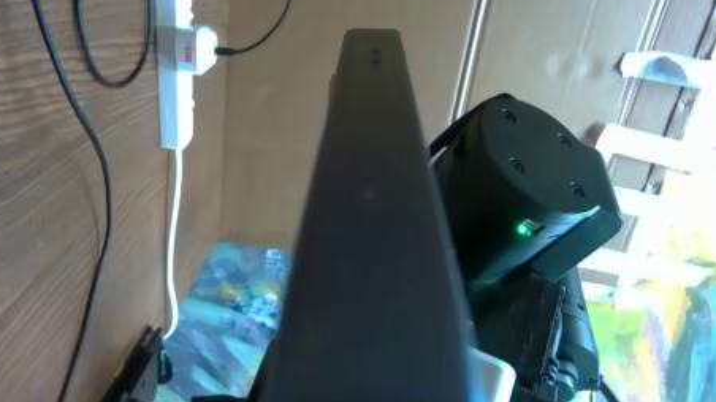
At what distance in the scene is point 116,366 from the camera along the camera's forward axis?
56.2 centimetres

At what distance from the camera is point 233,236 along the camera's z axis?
1.073 meters

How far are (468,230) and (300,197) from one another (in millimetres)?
851

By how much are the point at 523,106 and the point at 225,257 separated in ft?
3.128

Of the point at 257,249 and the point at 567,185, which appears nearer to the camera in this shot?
the point at 567,185

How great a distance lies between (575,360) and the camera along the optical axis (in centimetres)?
24.5

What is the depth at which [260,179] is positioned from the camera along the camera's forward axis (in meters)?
1.023

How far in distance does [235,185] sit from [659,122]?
823 mm

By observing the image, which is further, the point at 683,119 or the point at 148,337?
the point at 683,119

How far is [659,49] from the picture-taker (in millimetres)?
940

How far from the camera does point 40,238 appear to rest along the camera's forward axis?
379 mm

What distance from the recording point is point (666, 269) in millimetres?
1115

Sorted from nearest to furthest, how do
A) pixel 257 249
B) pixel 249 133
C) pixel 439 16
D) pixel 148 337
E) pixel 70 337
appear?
pixel 70 337, pixel 148 337, pixel 439 16, pixel 249 133, pixel 257 249

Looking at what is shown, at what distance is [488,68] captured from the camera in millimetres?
947

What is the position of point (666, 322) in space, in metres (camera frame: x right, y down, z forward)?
(0.685, 0.270, 1.168)

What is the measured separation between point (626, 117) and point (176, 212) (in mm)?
823

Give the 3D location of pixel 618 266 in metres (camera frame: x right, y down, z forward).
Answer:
(0.551, 0.140, 1.112)

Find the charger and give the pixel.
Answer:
(195, 49)
